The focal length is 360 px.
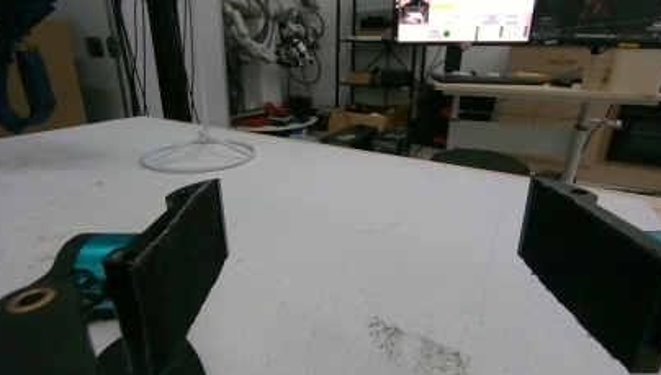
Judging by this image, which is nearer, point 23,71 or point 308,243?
point 308,243

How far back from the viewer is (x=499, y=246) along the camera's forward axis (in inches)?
10.11

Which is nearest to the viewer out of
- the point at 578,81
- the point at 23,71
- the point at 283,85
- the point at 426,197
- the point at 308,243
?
the point at 308,243

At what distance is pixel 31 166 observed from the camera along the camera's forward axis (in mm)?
413

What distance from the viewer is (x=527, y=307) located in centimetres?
19.7

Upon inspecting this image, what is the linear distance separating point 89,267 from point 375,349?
0.150 meters

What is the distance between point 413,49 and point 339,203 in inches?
111.56

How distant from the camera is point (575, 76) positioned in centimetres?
149.5

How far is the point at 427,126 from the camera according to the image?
2798 millimetres

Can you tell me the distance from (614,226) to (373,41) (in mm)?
3141

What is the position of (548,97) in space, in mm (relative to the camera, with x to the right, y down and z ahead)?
(787, -325, 1259)

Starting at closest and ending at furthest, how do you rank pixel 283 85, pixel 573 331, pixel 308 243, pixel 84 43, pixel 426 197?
pixel 573 331 < pixel 308 243 < pixel 426 197 < pixel 84 43 < pixel 283 85

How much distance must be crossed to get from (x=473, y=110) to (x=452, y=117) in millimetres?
812

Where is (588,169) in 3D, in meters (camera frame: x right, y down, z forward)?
(1.579, -0.110, 2.140)

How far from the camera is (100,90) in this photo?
206.0 cm

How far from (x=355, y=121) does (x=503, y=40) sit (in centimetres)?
127.0

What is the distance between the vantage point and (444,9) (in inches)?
61.07

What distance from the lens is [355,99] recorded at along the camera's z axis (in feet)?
10.923

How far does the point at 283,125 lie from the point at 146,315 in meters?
2.992

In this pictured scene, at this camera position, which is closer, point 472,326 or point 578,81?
point 472,326

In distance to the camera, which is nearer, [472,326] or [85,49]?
[472,326]

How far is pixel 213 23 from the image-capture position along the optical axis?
7.249ft

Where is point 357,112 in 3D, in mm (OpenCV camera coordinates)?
(218, -608, 2866)
